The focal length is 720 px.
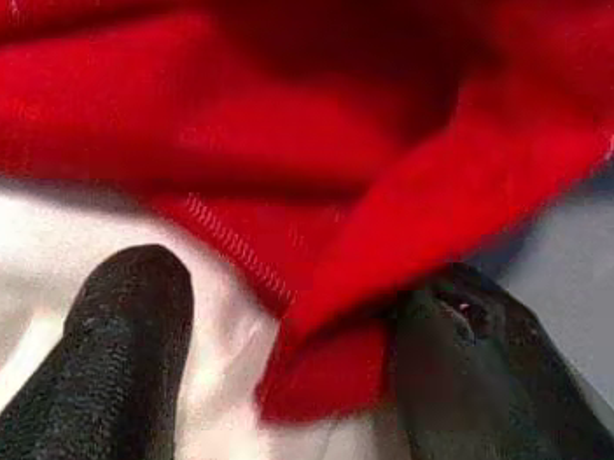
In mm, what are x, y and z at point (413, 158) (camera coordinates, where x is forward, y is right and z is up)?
(92, 13, 9)

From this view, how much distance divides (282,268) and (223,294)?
1.1 centimetres

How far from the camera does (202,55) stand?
10.2 centimetres

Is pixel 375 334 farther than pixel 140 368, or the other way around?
pixel 375 334

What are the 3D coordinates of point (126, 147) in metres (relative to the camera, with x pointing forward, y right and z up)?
(0.101, -0.026, 0.012)

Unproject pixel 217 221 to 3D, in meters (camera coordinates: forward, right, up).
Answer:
(0.104, -0.013, 0.001)

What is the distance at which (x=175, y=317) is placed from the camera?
0.272ft

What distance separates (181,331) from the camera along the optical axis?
0.274 ft

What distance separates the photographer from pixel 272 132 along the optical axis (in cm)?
10.2

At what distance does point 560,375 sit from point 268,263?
43mm

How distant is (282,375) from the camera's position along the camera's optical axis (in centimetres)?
9.4

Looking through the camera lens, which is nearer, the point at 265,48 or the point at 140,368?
the point at 140,368

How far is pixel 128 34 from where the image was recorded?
4.07 inches

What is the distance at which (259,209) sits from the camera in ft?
0.343

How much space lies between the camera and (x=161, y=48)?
102 mm

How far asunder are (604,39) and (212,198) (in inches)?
2.15

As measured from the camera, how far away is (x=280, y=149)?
10.1cm

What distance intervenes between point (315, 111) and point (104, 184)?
0.034 meters

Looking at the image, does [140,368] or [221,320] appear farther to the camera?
[221,320]

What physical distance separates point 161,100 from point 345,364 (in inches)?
1.76

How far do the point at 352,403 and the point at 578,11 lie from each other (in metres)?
0.054
